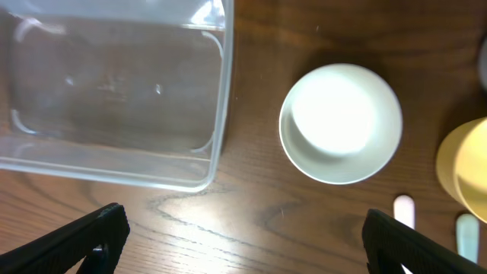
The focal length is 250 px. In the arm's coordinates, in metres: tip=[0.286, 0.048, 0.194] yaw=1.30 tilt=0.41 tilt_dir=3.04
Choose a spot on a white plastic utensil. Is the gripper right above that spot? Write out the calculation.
White plastic utensil: pixel (467, 221)
Where the gripper would land: (254, 160)
Gap right in the picture ≈ 0.242 m
Gap up in the picture ≈ -0.066 m
Picture right, in the arm's axes = (cos(yaw), sin(yaw)) = (cos(1.30), sin(1.30)) = (0.267, 0.964)
Picture up, in the arm's axes = (-sin(yaw), cos(yaw)) = (-0.964, 0.267)
Move = gap right * picture right + gap up * picture up = 0.242 * (0.267, 0.964) + (-0.066) * (-0.964, 0.267) = (0.128, 0.216) m
Goal = tip + move = (0.286, 0.048) + (0.128, 0.216) = (0.414, 0.264) m
Distance to move = sqrt(0.128^2 + 0.216^2) = 0.251 m
Lined up (within 0.02 m)? 0.251 >= 0.02, so no
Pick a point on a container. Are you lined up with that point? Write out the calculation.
Container: pixel (116, 65)
Where the gripper would land: (254, 160)
Gap right in the picture ≈ -0.176 m
Gap up in the picture ≈ 0.118 m
Picture right, in the arm's axes = (cos(yaw), sin(yaw)) = (cos(1.30), sin(1.30)) = (0.267, 0.964)
Picture up, in the arm's axes = (-sin(yaw), cos(yaw)) = (-0.964, 0.267)
Move = gap right * picture right + gap up * picture up = -0.176 * (0.267, 0.964) + 0.118 * (-0.964, 0.267) = (-0.161, -0.138) m
Goal = tip + move = (0.286, 0.048) + (-0.161, -0.138) = (0.125, -0.090) m
Distance to move = sqrt((-0.161)^2 + (-0.138)^2) = 0.212 m
Lined up (within 0.02 m)? 0.212 >= 0.02, so no
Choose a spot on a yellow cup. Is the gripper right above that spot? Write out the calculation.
Yellow cup: pixel (470, 166)
Where the gripper would land: (254, 160)
Gap right in the picture ≈ 0.246 m
Gap up in the picture ≈ -0.002 m
Picture right, in the arm's axes = (cos(yaw), sin(yaw)) = (cos(1.30), sin(1.30)) = (0.267, 0.964)
Picture up, in the arm's axes = (-sin(yaw), cos(yaw)) = (-0.964, 0.267)
Move = gap right * picture right + gap up * picture up = 0.246 * (0.267, 0.964) + (-0.002) * (-0.964, 0.267) = (0.068, 0.237) m
Goal = tip + move = (0.286, 0.048) + (0.068, 0.237) = (0.354, 0.285) m
Distance to move = sqrt(0.068^2 + 0.237^2) = 0.247 m
Lined up (within 0.02 m)? 0.247 >= 0.02, so no
